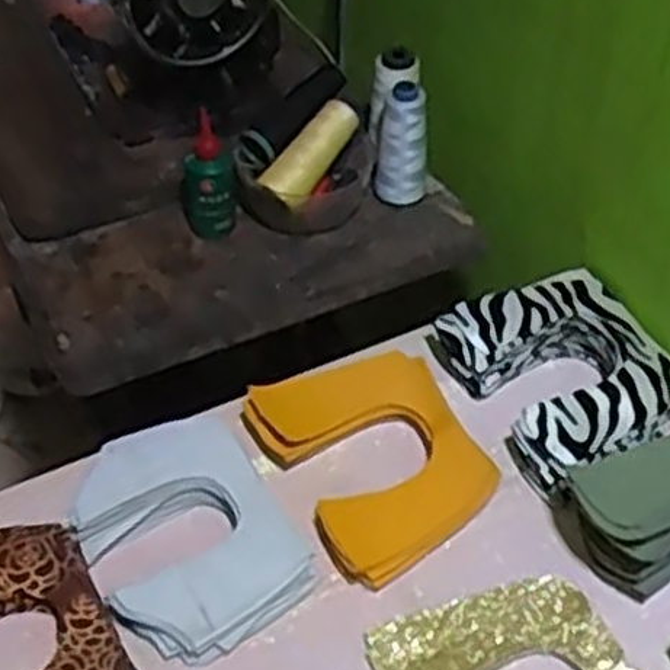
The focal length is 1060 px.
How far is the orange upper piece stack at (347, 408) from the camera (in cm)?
71.9
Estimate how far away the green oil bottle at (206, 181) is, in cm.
89.7
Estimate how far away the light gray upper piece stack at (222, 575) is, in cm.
67.5
